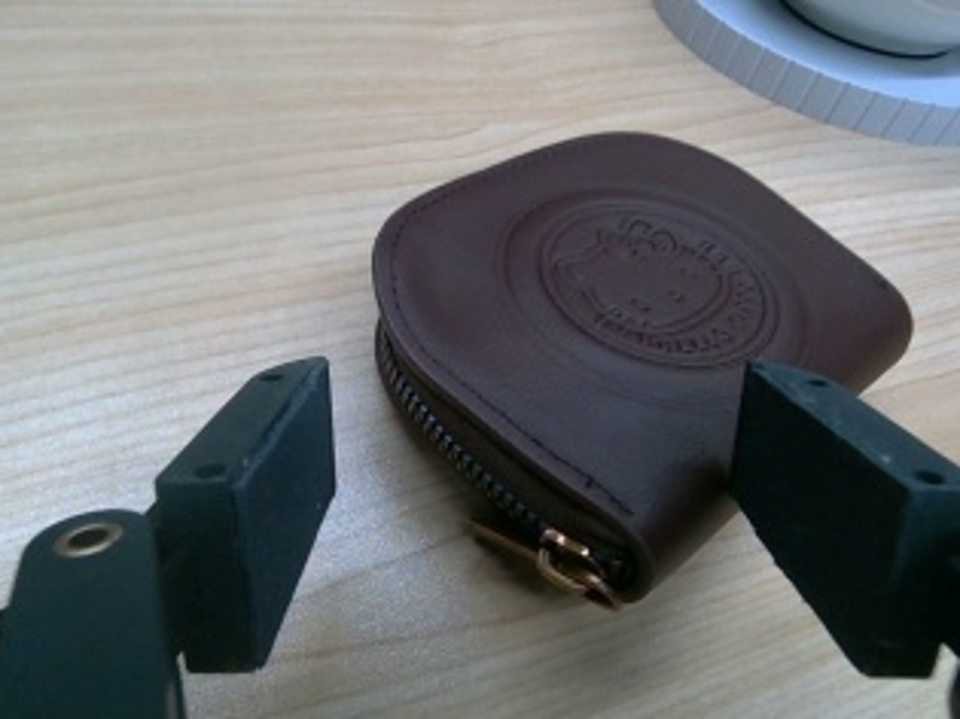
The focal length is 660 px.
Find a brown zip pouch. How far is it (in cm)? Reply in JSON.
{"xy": [598, 269], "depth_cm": 13.5}
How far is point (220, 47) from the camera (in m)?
0.213
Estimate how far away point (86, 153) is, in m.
0.176
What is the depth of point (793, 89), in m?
0.236
